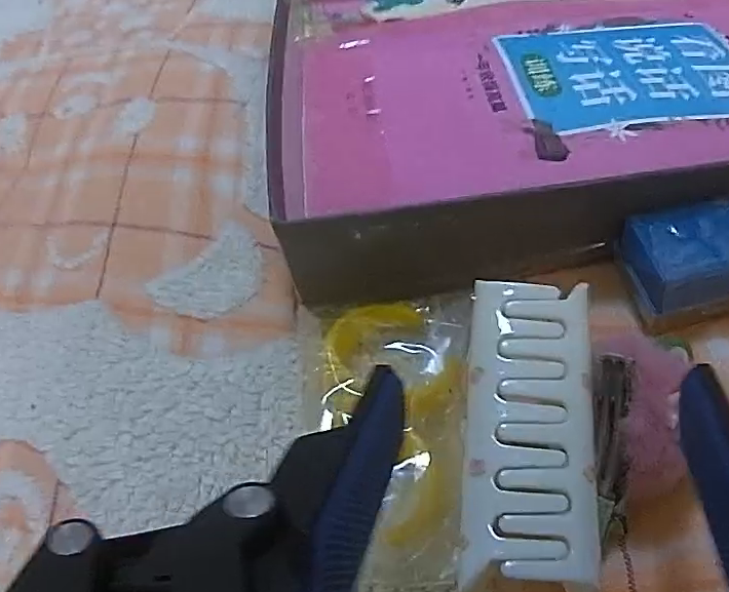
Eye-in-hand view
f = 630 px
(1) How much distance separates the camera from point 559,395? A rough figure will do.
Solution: about 13 centimetres
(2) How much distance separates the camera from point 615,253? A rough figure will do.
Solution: about 19 centimetres
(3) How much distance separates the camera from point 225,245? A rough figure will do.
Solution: about 23 centimetres
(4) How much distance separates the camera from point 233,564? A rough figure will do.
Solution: about 7 centimetres
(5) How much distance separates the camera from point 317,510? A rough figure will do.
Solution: about 9 centimetres
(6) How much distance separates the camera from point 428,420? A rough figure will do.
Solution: about 16 centimetres
